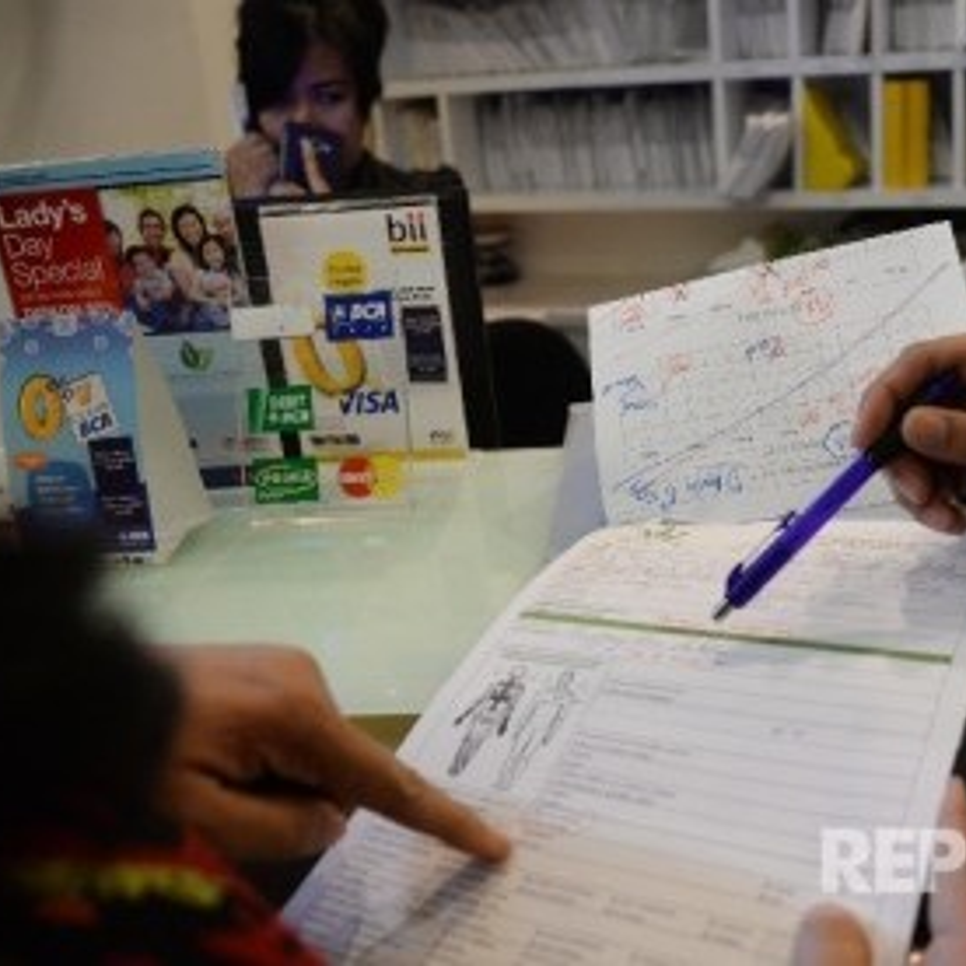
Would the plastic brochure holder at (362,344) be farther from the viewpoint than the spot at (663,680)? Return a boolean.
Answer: true
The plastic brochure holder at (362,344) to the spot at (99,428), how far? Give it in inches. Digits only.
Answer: 8
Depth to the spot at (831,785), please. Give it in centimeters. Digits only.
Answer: 74
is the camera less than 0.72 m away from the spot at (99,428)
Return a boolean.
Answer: false
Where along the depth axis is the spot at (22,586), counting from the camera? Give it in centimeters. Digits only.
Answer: 53
